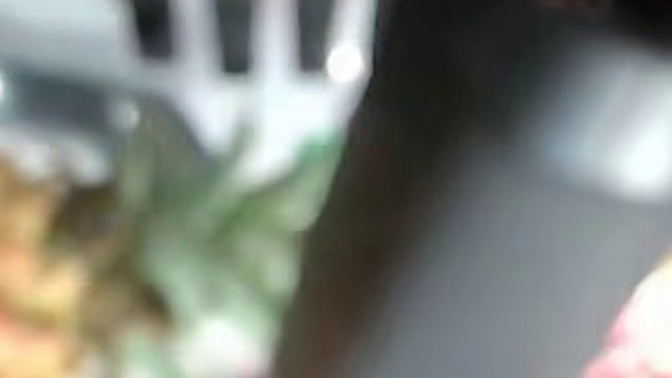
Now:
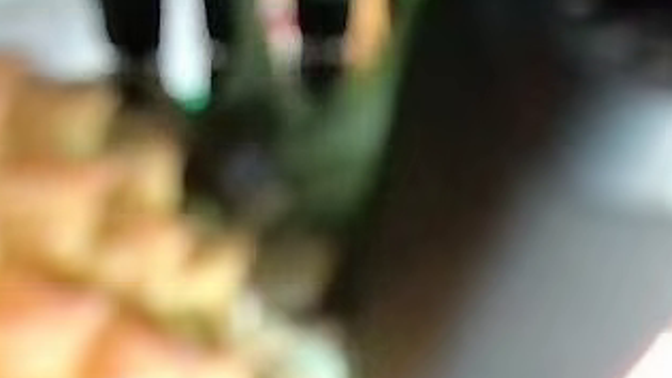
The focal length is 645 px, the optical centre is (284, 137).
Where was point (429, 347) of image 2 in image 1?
moved
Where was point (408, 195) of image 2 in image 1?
on the gripper
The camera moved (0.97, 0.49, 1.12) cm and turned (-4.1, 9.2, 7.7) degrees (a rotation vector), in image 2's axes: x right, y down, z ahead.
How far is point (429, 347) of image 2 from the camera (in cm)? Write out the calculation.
In image 1: it moved, so can't triangulate
Depth by eye ≈ 7.5 cm
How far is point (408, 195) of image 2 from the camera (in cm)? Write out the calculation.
In image 1: it moves with the camera, so can't triangulate
Depth by eye ≈ 6.9 cm
